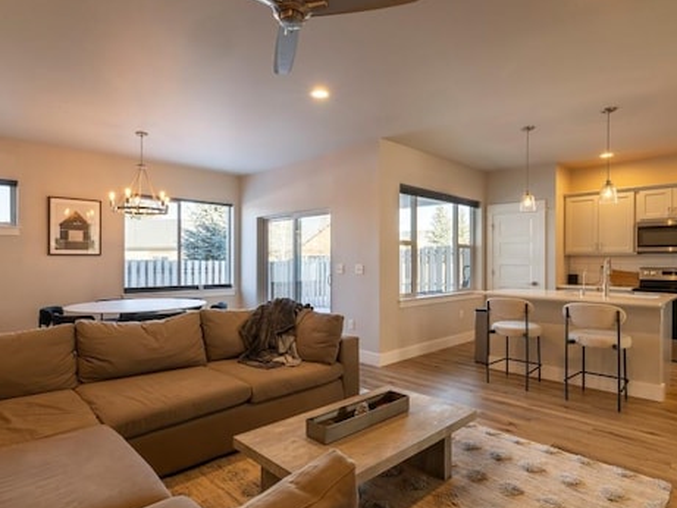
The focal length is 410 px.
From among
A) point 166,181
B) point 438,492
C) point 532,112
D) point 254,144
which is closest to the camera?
point 438,492

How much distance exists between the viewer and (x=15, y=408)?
83.9 inches

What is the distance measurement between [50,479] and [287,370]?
1.66 metres

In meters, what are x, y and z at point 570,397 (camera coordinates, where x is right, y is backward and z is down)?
(2.10, -3.78, 1.30)

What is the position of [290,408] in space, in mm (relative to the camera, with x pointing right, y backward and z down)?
(-344, -2881, 1091)

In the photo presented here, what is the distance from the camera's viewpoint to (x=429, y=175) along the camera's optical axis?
18.5ft

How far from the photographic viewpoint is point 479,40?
2.75m

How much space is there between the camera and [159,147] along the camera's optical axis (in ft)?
17.3

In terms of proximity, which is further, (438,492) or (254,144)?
(254,144)

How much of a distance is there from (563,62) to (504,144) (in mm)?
2217

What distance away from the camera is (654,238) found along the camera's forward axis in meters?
5.58

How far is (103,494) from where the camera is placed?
1.40 metres

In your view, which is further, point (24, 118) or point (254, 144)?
point (254, 144)

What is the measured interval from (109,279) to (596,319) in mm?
5688

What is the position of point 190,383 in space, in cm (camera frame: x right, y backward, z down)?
(-94, -259, 83)

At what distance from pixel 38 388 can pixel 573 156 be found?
6399 mm

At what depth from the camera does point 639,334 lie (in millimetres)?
3835

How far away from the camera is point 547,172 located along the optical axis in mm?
6196

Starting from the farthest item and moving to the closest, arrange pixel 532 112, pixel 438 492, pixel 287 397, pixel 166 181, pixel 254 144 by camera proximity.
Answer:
pixel 166 181 > pixel 254 144 > pixel 532 112 > pixel 287 397 > pixel 438 492

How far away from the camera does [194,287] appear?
6.53 meters

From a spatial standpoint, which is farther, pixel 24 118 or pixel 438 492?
pixel 24 118

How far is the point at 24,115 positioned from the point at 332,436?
14.2 feet

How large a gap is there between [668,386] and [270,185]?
539 cm
